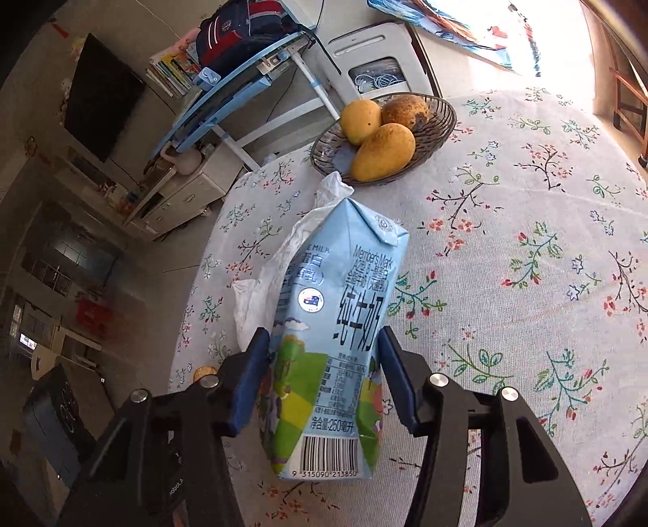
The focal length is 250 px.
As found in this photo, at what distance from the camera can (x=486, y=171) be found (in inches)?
5.67

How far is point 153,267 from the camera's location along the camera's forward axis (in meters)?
1.790

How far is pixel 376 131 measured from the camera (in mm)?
178

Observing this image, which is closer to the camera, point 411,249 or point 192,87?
point 411,249

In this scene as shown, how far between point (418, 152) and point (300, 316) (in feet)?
0.537

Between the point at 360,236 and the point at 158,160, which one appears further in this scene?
the point at 158,160

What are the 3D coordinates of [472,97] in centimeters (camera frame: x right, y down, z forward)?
(15.7, -18.5, 17.9)

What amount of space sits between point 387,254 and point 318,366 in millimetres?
55

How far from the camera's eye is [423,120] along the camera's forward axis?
0.179m

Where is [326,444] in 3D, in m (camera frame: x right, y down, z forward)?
(0.001, 0.068, 0.081)

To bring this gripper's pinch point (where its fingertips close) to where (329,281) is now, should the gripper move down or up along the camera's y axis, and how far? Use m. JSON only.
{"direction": "up", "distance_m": 0.033}

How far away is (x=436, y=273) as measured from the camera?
0.445ft

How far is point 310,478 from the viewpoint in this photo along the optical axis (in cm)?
7.3

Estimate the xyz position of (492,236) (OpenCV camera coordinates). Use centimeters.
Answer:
(10.1, -2.1, 12.4)

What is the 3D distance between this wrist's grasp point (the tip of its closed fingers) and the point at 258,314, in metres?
0.048

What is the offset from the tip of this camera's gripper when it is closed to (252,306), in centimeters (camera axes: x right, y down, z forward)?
(-4.7, -1.4, 2.5)

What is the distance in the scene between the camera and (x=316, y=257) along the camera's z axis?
3.93 inches

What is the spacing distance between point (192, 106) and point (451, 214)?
1061 mm

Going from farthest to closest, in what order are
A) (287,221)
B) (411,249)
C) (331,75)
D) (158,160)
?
(158,160) > (331,75) > (287,221) > (411,249)

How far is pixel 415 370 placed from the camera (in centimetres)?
8.2

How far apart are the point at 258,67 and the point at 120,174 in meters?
2.189

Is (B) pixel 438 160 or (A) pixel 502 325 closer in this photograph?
(A) pixel 502 325

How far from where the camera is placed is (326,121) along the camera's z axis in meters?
1.103

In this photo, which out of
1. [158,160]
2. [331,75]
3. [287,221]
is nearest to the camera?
[287,221]

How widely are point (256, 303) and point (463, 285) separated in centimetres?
12.6

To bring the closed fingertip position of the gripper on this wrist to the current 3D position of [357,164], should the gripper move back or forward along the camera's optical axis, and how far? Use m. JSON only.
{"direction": "forward", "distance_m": 0.058}

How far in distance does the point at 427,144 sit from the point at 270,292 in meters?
0.167
